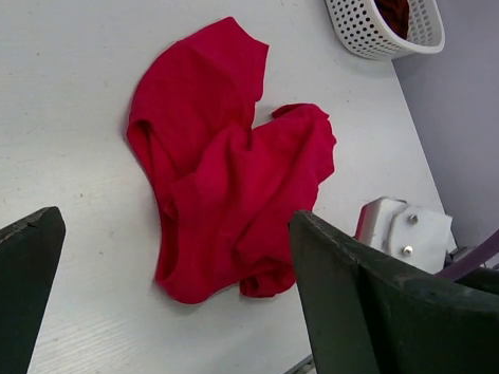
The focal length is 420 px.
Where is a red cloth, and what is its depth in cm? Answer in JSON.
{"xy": [230, 183], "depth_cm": 42.3}
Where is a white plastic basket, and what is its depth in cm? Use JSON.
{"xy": [362, 30], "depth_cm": 64.2}
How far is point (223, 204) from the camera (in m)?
0.415
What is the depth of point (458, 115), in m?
0.767
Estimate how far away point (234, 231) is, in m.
0.408
